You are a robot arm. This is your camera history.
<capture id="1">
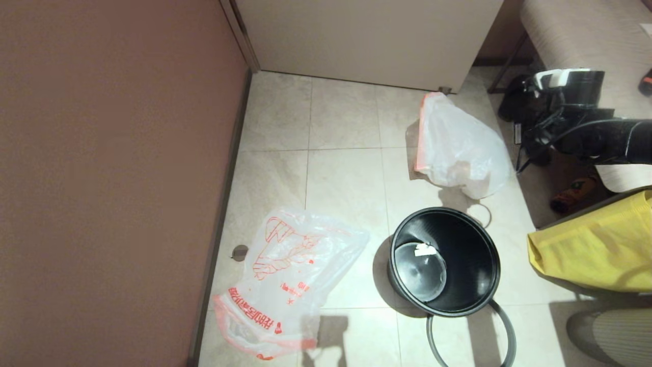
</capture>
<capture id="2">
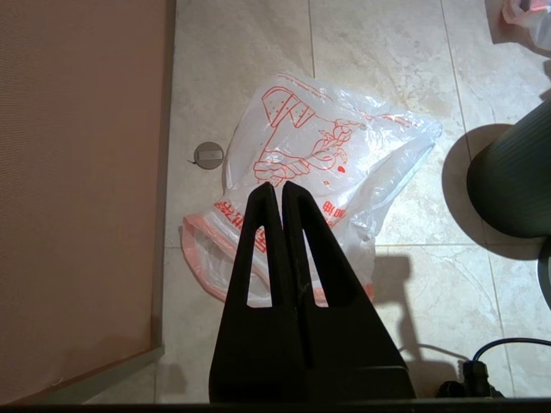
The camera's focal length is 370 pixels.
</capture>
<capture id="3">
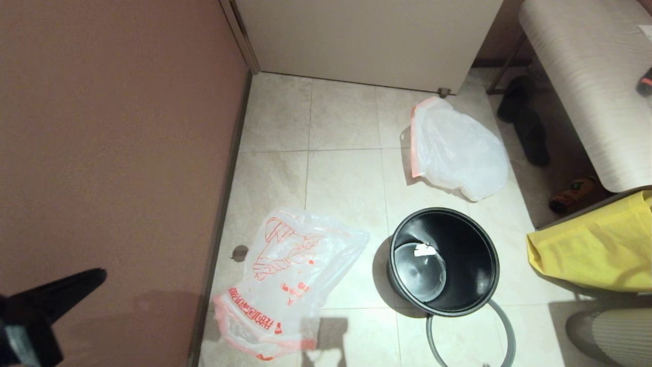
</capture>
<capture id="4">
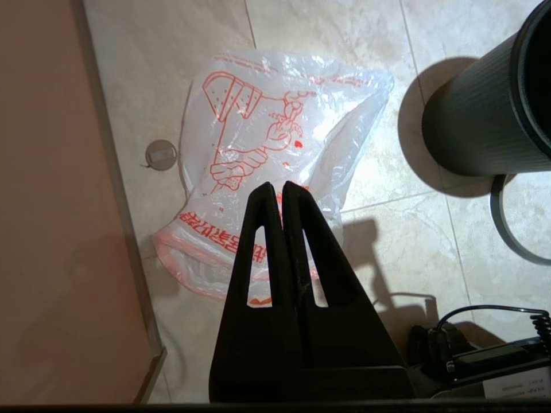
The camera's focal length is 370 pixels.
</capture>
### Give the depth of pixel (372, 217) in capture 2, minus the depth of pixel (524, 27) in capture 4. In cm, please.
14.6 cm

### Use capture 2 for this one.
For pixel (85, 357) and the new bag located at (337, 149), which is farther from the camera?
the new bag located at (337, 149)

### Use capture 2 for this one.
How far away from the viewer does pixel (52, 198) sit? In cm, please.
roughly 32.1 cm

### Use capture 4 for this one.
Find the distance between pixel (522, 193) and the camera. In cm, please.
roughly 78.9 cm

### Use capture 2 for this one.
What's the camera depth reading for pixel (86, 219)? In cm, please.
roughly 37.9 cm

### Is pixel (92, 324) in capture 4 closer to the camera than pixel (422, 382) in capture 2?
yep

